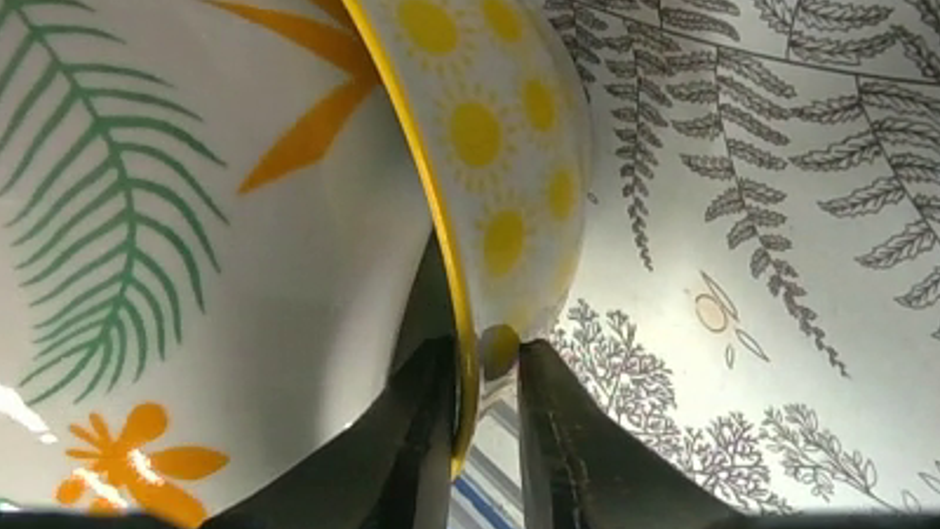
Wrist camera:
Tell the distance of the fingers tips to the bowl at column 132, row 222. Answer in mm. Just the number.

59

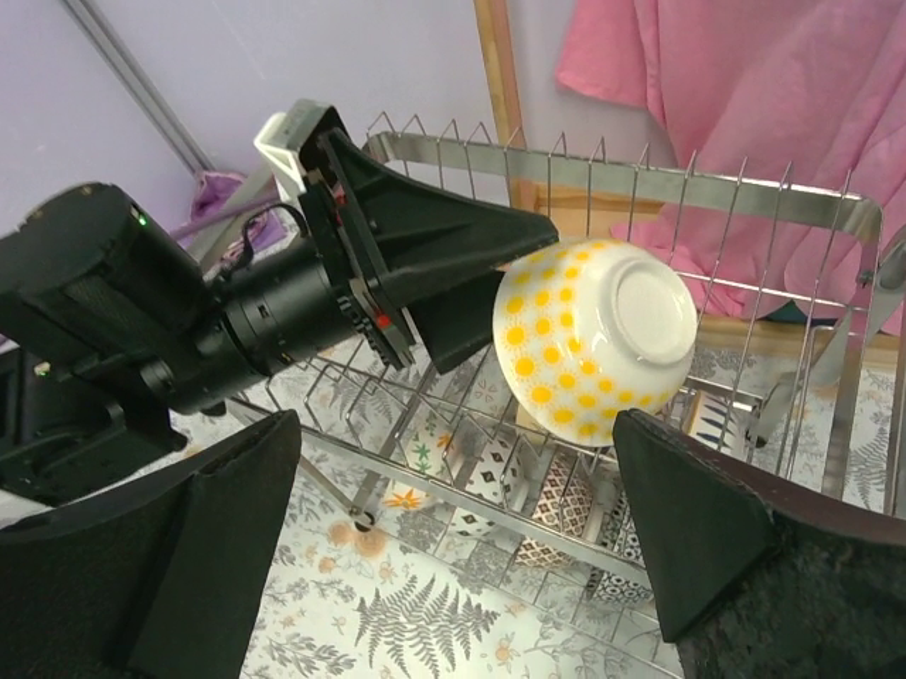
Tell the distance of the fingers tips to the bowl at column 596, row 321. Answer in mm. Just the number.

130

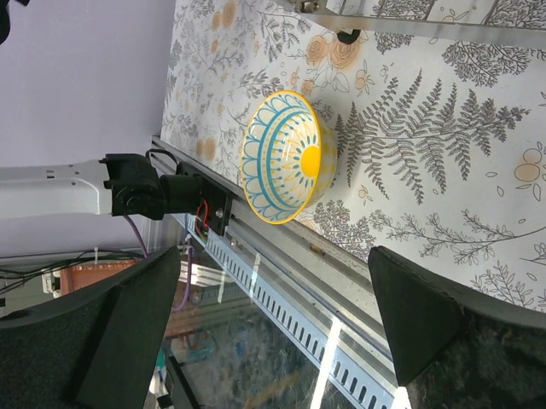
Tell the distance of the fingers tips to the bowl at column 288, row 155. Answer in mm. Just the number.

223

